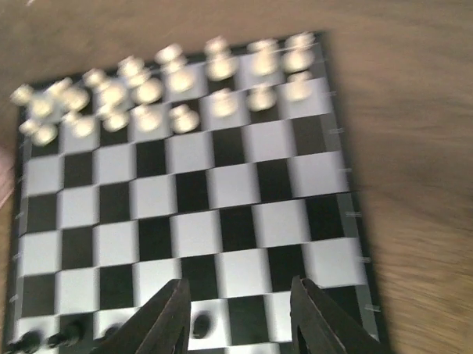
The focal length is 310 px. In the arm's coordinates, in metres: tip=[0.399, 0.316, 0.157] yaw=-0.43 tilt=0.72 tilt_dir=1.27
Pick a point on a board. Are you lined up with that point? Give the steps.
Board: at (239, 205)
Going straight down, the gripper lands at: (259, 284)
Gap right in the image ≈ -0.014 m
Gap up in the image ≈ 0.056 m
Image right, in the arm's axes = (cos(yaw), sin(yaw)) = (cos(-0.43), sin(-0.43)) = (0.909, -0.417)
Image up, in the arm's axes = (-sin(yaw), cos(yaw)) = (0.417, 0.909)
Move = gap right · image right + gap up · image up = -0.014 · (0.909, -0.417) + 0.056 · (0.417, 0.909) = (0.011, 0.057) m
Target = tip + move = (0.399, 0.316) + (0.011, 0.057) = (0.410, 0.373) m
Distance to move = √(0.011² + 0.057²) = 0.058 m
Lined up (within 0.02 m)? 0.058 ≥ 0.02, so no
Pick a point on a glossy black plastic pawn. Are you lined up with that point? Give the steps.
Glossy black plastic pawn: at (27, 345)
Going straight down, the gripper lands at: (259, 284)
Gap right in the image ≈ -0.167 m
Gap up in the image ≈ -0.044 m
Image right, in the arm's axes = (cos(yaw), sin(yaw)) = (cos(-0.43), sin(-0.43)) = (0.909, -0.417)
Image up, in the arm's axes = (-sin(yaw), cos(yaw)) = (0.417, 0.909)
Move = gap right · image right + gap up · image up = -0.167 · (0.909, -0.417) + (-0.044) · (0.417, 0.909) = (-0.170, 0.030) m
Target = tip + move = (0.399, 0.316) + (-0.170, 0.030) = (0.229, 0.346) m
Distance to move = √((-0.170)² + 0.030²) = 0.173 m
Lined up (within 0.02 m)? 0.173 ≥ 0.02, so no
